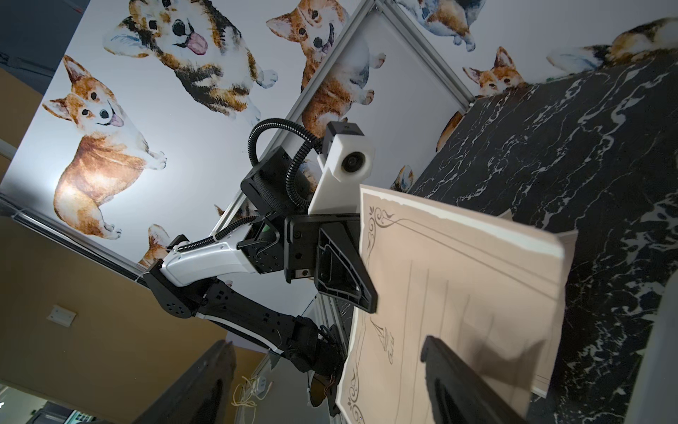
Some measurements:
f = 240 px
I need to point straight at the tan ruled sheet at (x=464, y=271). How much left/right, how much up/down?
Correction is 5.4 centimeters right and 2.6 centimeters up.

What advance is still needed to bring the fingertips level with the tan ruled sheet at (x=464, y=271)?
About 1.4 centimeters.

